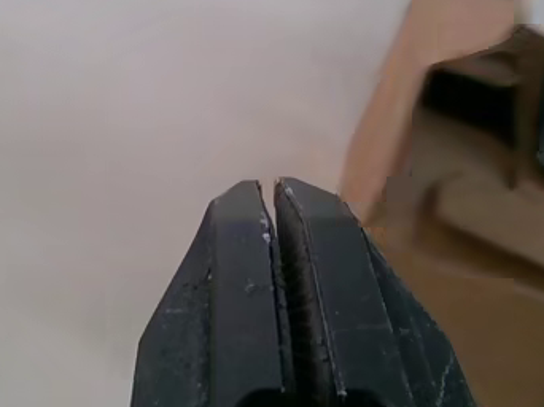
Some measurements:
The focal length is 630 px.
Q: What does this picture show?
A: A dark gripper with its jaws nearly closed points at a pale surface, with a blurry brown, box-like object on the right.
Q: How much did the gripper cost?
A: Can't tell from the photo.
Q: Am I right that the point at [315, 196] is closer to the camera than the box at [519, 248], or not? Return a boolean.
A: true
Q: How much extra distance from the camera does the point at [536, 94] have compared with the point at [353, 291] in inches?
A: 4.5 in
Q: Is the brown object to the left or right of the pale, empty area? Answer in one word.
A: Right
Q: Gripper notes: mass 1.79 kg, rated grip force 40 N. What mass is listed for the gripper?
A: 1.79 kg
